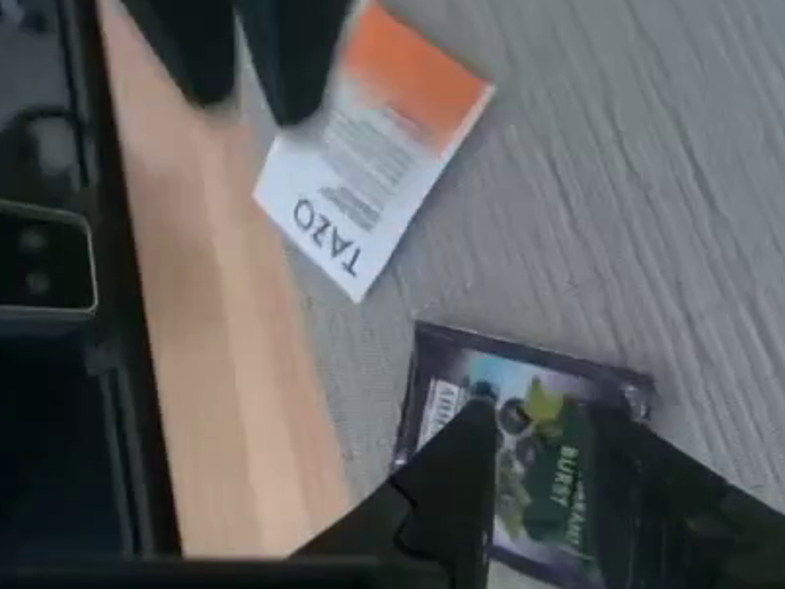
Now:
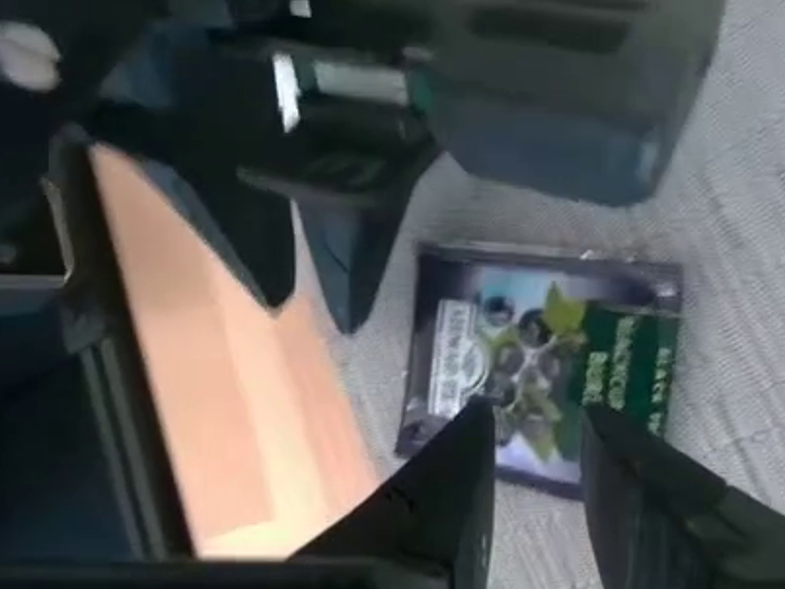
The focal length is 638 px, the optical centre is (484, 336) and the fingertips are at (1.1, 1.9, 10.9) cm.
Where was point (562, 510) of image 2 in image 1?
[532, 588]
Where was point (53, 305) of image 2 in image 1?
[78, 331]
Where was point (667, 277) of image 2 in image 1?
[639, 384]
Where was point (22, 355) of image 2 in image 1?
[43, 372]
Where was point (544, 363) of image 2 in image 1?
[520, 449]
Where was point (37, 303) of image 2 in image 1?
[64, 329]
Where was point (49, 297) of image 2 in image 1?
[75, 325]
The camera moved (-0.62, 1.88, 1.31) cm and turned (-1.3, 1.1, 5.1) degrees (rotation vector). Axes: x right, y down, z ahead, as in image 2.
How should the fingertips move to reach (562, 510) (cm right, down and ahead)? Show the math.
In image 1: (532, 588)
Lens distortion: small
With the camera's turn undone = (532, 588) rotated by (1.3, -1.1, -5.1) degrees = (541, 566)
Parallax in y = 566 − 510 = 56 px
Pixels from centre = 566 − 336 = 230 px
Depth = (focal length × move down − pixels from centre × move ahead) / parallax = (638 × 1.88 − 230 × 1.31) / 56 = (1199.44 − 301.3) / 56 = 898.14 / 56 = 16.0 cm
Right of the camera = (x − centre x) × depth / focal length = (562 − 484) × 16.0 / 638 = 2.0 cm
Down from the camera = (y − centre y) × depth / focal length = (510 − 336) × 16.0 / 638 = 4.4 cm
From the fingertips = (right, down, depth) − fingertips = (2.0, 4.4, 16.0) − (1.1, 1.9, 10.9) = (0.9, 2.5, 5.1) cm
Between the fingers? no
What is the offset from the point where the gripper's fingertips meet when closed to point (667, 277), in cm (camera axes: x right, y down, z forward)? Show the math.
In image 1: (639, 384)
Lens distortion: small
With the camera's turn undone = (639, 384) rotated by (1.3, -1.1, -5.1) degrees = (629, 356)
Parallax in y = 356 − 277 = 79 px
Pixels from centre = 356 − 336 = 20 px
Depth = (focal length × move down − pixels from centre × move ahead) / parallax = (638 × 1.88 − 20 × 1.31) / 79 = (1199.44 − 26.2) / 79 = 1173.24 / 79 = 14.9 cm
Right of the camera = (x − centre x) × depth / focal length = (667 − 484) × 14.9 / 638 = 4.3 cm
Down from the camera = (y − centre y) × depth / focal length = (277 − 336) × 14.9 / 638 = -1.4 cm
From the fingertips = (right, down, depth) − fingertips = (4.3, -1.4, 14.9) − (1.1, 1.9, 10.9) = (3.2, -3.3, 4.0) cm
Between the fingers? no
